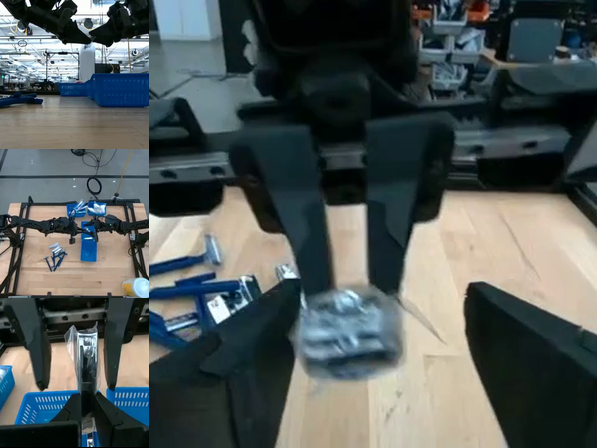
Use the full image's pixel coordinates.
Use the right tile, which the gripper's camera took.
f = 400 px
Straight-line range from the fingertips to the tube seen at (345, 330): 0.013 m.
